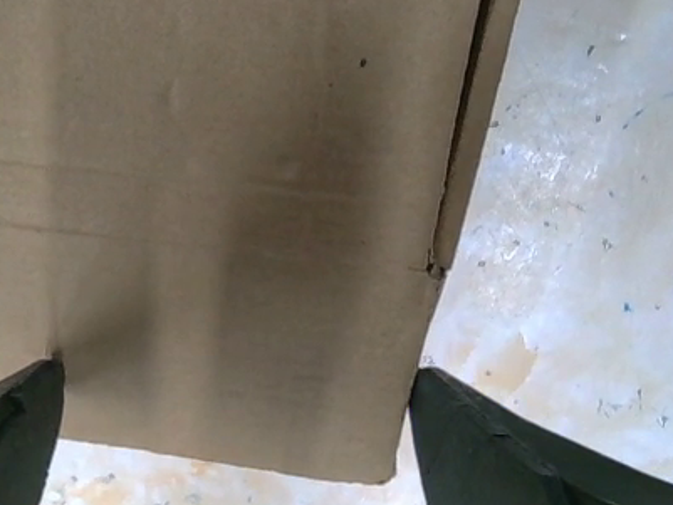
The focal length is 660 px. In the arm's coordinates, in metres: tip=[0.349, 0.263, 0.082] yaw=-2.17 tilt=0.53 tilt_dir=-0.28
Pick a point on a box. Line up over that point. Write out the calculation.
Box: pixel (150, 133)
Where the gripper would land: (228, 383)
Gap right in the picture ≈ -0.015 m
Gap up in the picture ≈ 0.055 m
Picture right, in the arm's axes = (cos(yaw), sin(yaw)) = (cos(-2.17), sin(-2.17)) = (-0.564, -0.826)
Picture up, in the arm's axes = (-sin(yaw), cos(yaw)) = (0.826, -0.564)
Move = gap right × picture right + gap up × picture up = -0.015 × (-0.564, -0.826) + 0.055 × (0.826, -0.564) = (0.054, -0.019) m
Goal = tip + move = (0.349, 0.263) + (0.054, -0.019) = (0.403, 0.244) m
Length of the move = √(0.054² + (-0.019)²) = 0.057 m
Lined up already (within 0.02 m)? 0.057 ≥ 0.02, so no
